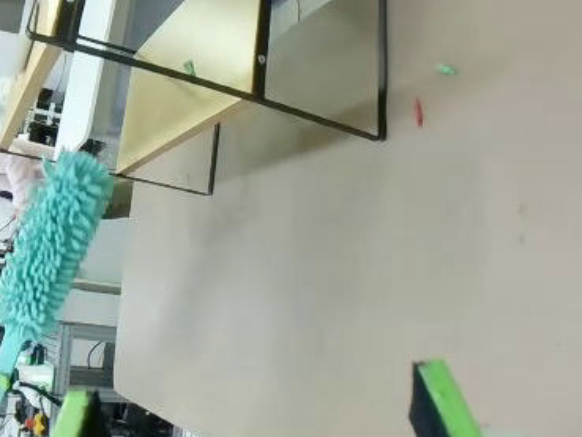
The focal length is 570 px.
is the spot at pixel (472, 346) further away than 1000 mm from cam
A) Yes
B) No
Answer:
B
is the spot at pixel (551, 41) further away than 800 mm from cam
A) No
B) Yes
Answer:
A
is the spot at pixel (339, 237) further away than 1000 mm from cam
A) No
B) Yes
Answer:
A
